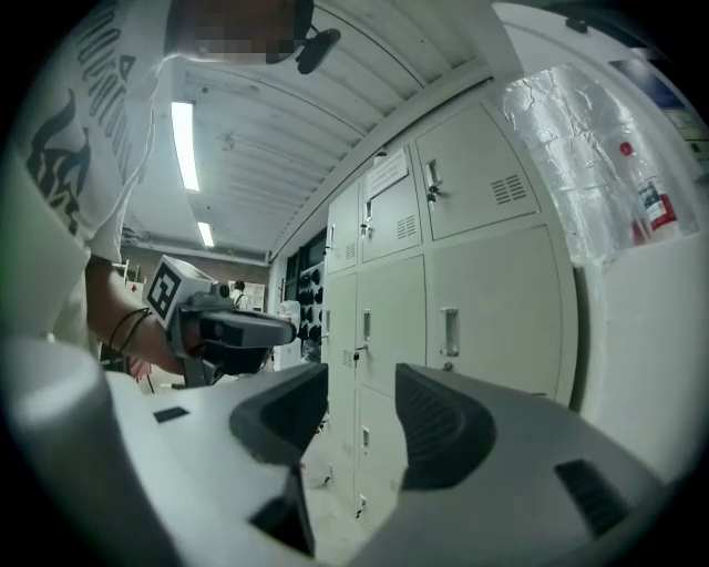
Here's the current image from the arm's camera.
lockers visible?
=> Yes
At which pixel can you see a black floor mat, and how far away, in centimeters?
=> I don't see the black floor mat anywhere in the frame.
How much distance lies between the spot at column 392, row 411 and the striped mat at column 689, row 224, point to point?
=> This image doesn't seem to have a striped mat in it.
